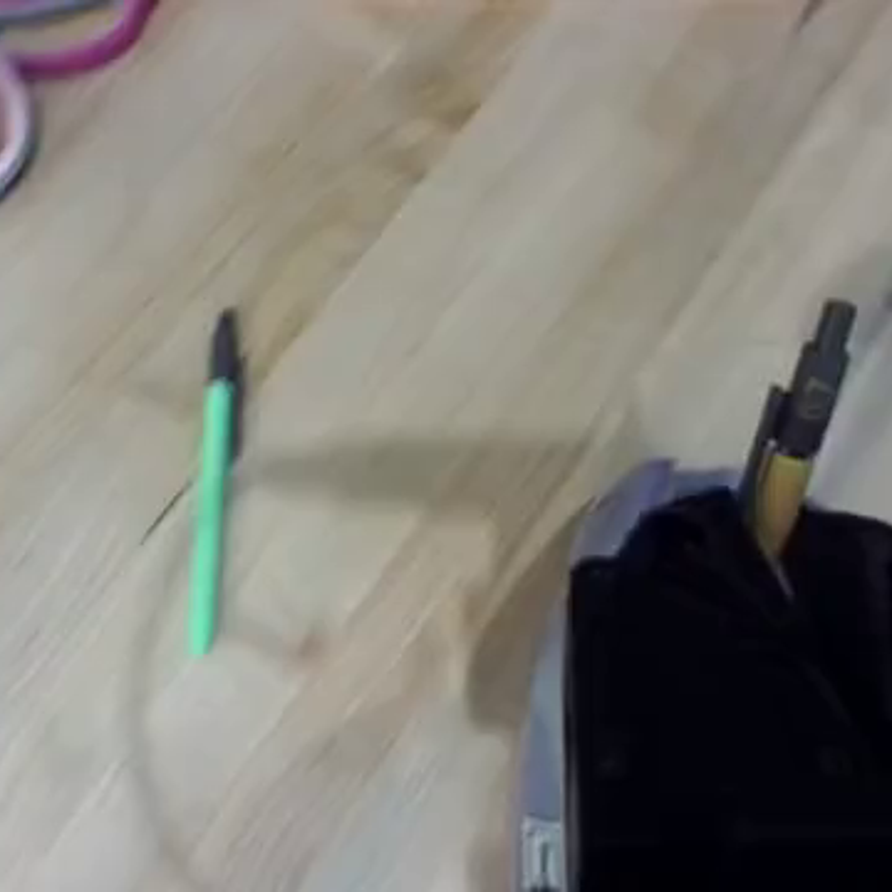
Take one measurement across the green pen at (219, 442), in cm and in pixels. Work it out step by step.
Actual span ≈ 14.8 cm
Edges: (203, 653), (230, 310)
Apparent span = √((230 - 203)² + (653 - 310)²) = 344 px
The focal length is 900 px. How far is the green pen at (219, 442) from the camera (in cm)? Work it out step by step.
Distance = focal length · actual span / apparent span = 900 · 14.8 / 344 = 38.7 cm
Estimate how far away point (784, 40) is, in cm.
46.7
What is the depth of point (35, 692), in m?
0.368
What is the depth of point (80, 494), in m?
0.383
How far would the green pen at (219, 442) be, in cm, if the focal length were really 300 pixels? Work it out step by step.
Distance = focal length · actual span / apparent span = 300 · 14.8 / 344 = 12.9 cm
